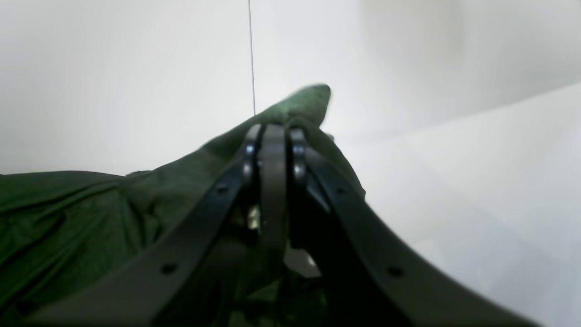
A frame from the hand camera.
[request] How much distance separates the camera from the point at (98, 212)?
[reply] 282 mm
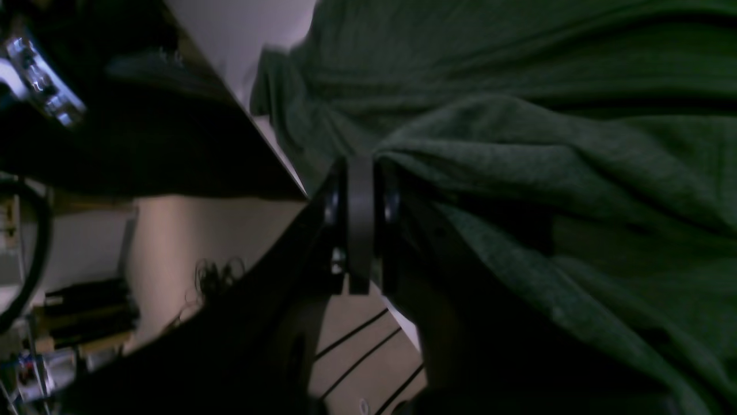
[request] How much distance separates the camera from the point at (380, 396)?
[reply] 1193 mm
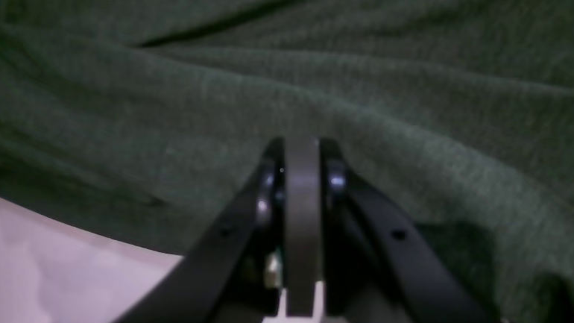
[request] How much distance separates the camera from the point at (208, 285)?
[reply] 69 mm
